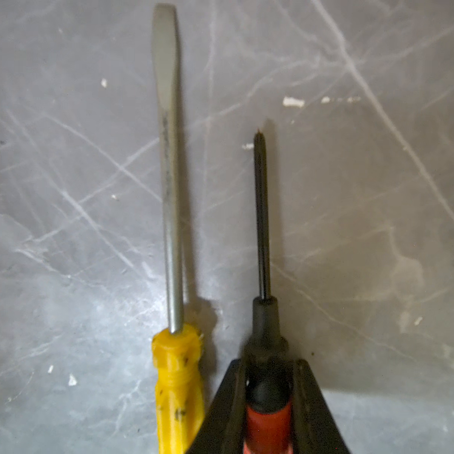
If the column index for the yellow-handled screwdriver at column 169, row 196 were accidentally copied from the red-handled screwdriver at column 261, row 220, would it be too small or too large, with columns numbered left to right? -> too large
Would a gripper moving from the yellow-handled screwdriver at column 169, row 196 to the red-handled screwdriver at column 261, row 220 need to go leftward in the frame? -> no
